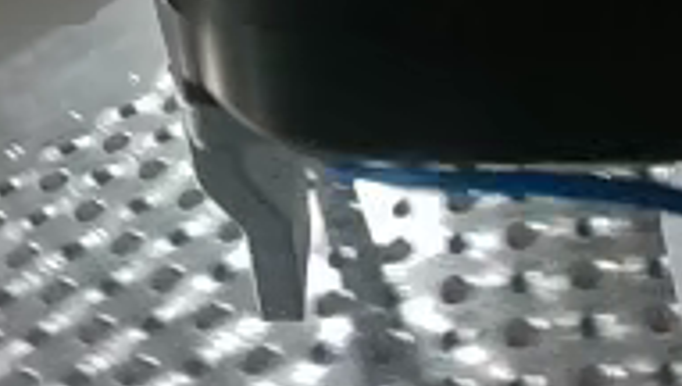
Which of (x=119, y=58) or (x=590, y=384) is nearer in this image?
(x=590, y=384)

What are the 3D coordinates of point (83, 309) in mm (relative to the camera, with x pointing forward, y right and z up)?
(258, -60, -27)

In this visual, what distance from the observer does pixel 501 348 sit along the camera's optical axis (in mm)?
215

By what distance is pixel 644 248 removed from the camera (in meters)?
0.223

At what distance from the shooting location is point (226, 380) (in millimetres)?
229

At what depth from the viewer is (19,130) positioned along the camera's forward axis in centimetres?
32.4

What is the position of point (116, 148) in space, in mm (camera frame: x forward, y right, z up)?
(306, -62, 12)

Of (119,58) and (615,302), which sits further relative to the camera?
(119,58)

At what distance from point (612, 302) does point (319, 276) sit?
0.066 m

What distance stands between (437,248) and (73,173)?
113 mm

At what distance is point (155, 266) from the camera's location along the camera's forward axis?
26.3cm

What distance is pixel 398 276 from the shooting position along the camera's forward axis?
237mm

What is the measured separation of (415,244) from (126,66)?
0.132 meters

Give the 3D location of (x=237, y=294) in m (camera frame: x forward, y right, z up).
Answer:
(0.247, -0.023, -0.023)

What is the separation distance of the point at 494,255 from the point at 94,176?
12.0 centimetres

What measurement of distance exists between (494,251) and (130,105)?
0.131 m

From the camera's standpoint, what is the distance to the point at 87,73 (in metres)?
0.338

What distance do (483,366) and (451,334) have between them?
0.012m

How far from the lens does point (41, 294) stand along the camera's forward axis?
26.6cm

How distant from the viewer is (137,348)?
9.60 inches
